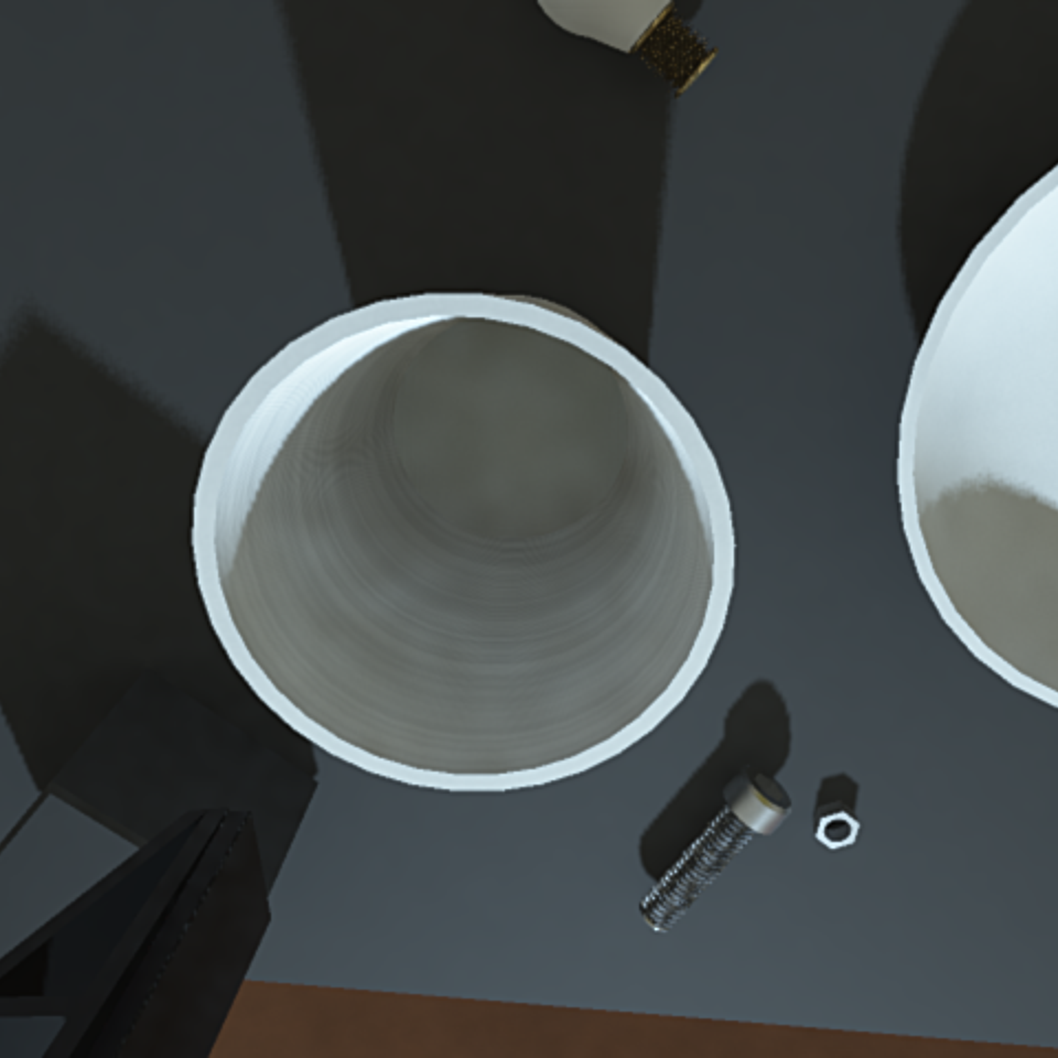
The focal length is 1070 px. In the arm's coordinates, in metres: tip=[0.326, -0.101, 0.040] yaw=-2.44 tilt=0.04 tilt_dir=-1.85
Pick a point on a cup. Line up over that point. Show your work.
Cup: at (463, 541)
Going straight down, the gripper lands at: (704, 541)
Error right in the picture: about -0.046 m
Error up in the picture: about -0.024 m
Picture right, in the arm's axes = (cos(yaw), sin(yaw)) = (cos(-2.44), sin(-2.44)) = (-0.764, -0.645)
Picture up, in the arm's axes = (-sin(yaw), cos(yaw)) = (0.645, -0.764)
Move = error right * picture right + error up * picture up = -0.046 * (-0.764, -0.645) + (-0.024) * (0.645, -0.764) = (0.020, 0.048) m
New position = tip + move = (0.326, -0.101) + (0.020, 0.048) = (0.346, -0.053) m
Length of the move = sqrt(0.020^2 + 0.048^2) = 0.052 m
Lined up to begin with (within 0.02 m)? 0.052 >= 0.02, so no
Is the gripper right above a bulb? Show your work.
Bulb: at (638, 31)
Going straight down, the gripper lands at: (704, 541)
Error right in the picture: about -0.007 m
Error up in the picture: about 0.074 m
Picture right, in the arm's axes = (cos(yaw), sin(yaw)) = (cos(-2.44), sin(-2.44)) = (-0.764, -0.645)
Picture up, in the arm's axes = (-sin(yaw), cos(yaw)) = (0.645, -0.764)
Move = error right * picture right + error up * picture up = -0.007 * (-0.764, -0.645) + 0.074 * (0.645, -0.764) = (0.053, -0.052) m
New position = tip + move = (0.326, -0.101) + (0.053, -0.052) = (0.379, -0.153) m
Length of the move = sqrt(0.053^2 + (-0.052)^2) = 0.074 m
Lined up (within 0.02 m)? 0.074 >= 0.02, so no
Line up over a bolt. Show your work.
Bolt: at (717, 845)
Going straight down, the gripper lands at: (704, 541)
Error right in the picture: about 0.008 m
Error up in the picture: about -0.104 m
Picture right, in the arm's axes = (cos(yaw), sin(yaw)) = (cos(-2.44), sin(-2.44)) = (-0.764, -0.645)
Picture up, in the arm's axes = (-sin(yaw), cos(yaw)) = (0.645, -0.764)
Move = error right * picture right + error up * picture up = 0.008 * (-0.764, -0.645) + (-0.104) * (0.645, -0.764) = (-0.073, 0.074) m
New position = tip + move = (0.326, -0.101) + (-0.073, 0.074) = (0.253, -0.027) m
Length of the move = sqrt((-0.073)^2 + 0.074^2) = 0.104 m
Lined up to begin with (within 0.02 m)? 0.104 >= 0.02, so no
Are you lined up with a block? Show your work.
Block: at (120, 812)
Going straight down, the gripper lands at: (704, 541)
Error right in the picture: about -0.112 m
Error up in the picture: about -0.065 m
Picture right, in the arm's axes = (cos(yaw), sin(yaw)) = (cos(-2.44), sin(-2.44)) = (-0.764, -0.645)
Picture up, in the arm's axes = (-sin(yaw), cos(yaw)) = (0.645, -0.764)
Move = error right * picture right + error up * picture up = -0.112 * (-0.764, -0.645) + (-0.065) * (0.645, -0.764) = (0.044, 0.122) m
New position = tip + move = (0.326, -0.101) + (0.044, 0.122) = (0.370, 0.021) m
Length of the move = sqrt(0.044^2 + 0.122^2) = 0.130 m
Lined up (within 0.02 m)? 0.130 >= 0.02, so no
